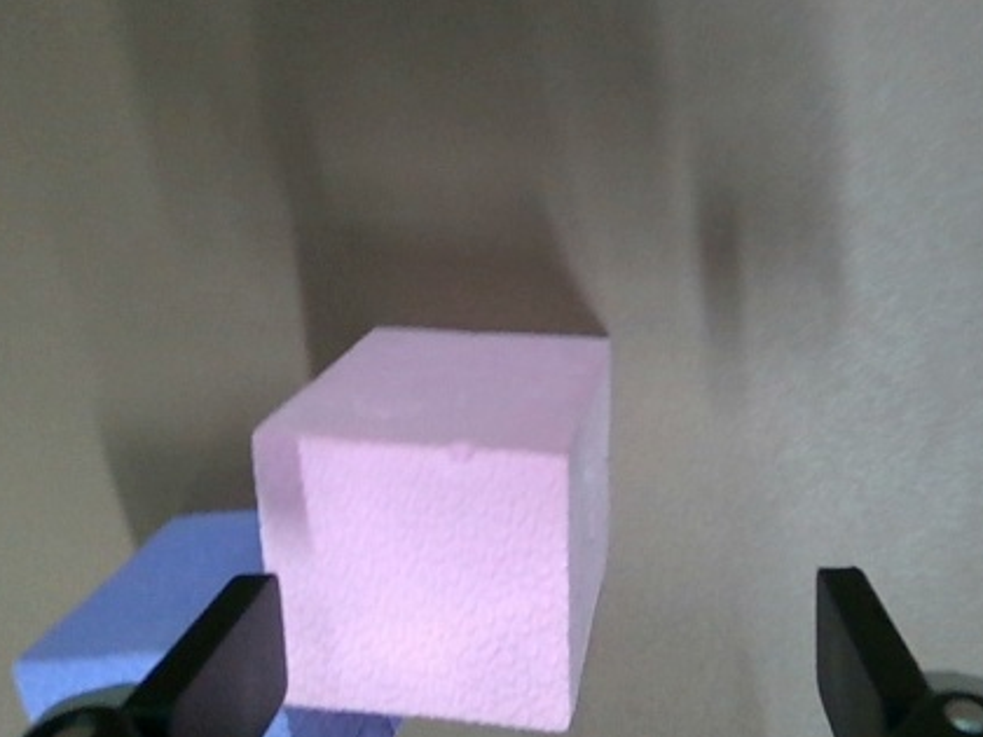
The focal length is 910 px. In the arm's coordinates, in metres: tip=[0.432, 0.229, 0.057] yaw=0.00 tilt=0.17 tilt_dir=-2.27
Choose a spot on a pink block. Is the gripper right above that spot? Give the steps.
Pink block: pixel (431, 480)
Going straight down, the gripper lands at: (552, 581)
Error right in the image ~ -0.021 m
Error up in the image ~ 0.020 m
Image right, in the arm's axes = (cos(yaw), sin(yaw)) = (cos(0.00), sin(0.00)) = (1.000, 0.000)
Image up, in the arm's axes = (-sin(yaw), cos(yaw)) = (0.000, 1.000)
Move = error right * image right + error up * image up = -0.021 * (1.000, 0.000) + 0.020 * (0.000, 1.000) = (-0.021, 0.020) m
New position = tip + move = (0.432, 0.229) + (-0.021, 0.020) = (0.411, 0.249) m
Distance to move = sqrt((-0.021)**2 + 0.020**2) = 0.029 m
Lined up (within 0.02 m)? 0.029 >= 0.02, so no
